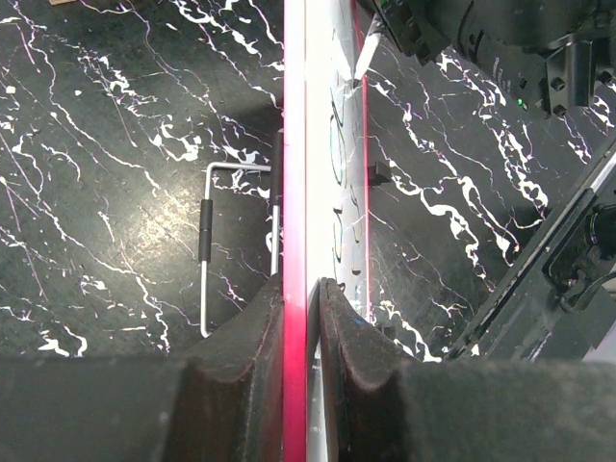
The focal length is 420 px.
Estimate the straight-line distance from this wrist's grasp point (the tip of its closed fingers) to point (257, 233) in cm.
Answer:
23.3

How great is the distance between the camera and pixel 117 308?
337mm

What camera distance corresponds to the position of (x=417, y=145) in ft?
1.436

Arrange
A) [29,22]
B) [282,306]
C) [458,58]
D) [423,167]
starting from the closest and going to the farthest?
[282,306] → [29,22] → [423,167] → [458,58]

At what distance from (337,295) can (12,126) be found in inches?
13.27

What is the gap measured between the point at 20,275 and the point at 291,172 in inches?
11.85

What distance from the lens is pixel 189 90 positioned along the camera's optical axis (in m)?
0.374

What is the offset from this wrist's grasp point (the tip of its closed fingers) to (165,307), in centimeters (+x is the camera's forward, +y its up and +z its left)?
(19.8, -4.5, 11.8)

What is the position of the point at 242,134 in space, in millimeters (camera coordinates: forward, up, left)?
(384, 89, 60)

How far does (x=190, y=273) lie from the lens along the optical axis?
1.169 ft

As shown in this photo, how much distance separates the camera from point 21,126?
0.332 metres

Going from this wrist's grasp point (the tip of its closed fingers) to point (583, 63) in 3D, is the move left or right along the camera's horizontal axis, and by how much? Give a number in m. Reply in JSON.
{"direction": "right", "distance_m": 0.135}

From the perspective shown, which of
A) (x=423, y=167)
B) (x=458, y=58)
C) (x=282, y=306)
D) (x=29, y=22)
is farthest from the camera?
(x=458, y=58)

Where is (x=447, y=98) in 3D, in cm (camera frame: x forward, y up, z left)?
(45.6, 14.5, -15.3)

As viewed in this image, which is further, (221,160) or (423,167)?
(423,167)

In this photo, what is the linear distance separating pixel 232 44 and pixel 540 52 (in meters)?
0.278

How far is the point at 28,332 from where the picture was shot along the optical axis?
1.038 feet

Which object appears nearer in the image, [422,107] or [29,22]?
[29,22]

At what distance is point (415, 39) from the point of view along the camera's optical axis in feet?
0.961

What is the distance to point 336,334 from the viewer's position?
0.297ft

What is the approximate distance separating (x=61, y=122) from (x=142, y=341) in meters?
0.192

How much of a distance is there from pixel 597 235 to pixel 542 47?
1.205 ft

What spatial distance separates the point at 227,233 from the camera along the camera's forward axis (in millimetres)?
369

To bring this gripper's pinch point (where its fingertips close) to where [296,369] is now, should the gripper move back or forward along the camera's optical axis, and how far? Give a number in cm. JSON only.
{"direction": "back", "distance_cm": 3.9}

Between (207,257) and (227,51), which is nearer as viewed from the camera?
(207,257)

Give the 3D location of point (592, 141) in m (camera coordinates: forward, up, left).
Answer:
(0.513, 0.111, -0.355)

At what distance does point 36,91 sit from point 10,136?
0.138 ft
